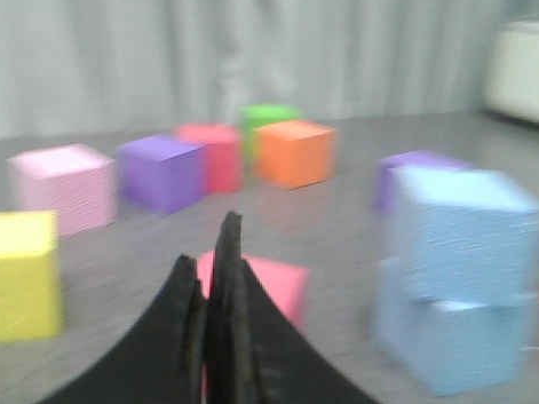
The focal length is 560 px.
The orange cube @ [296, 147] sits 61.5 centimetres from the camera.
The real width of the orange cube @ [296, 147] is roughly 8.8 centimetres.
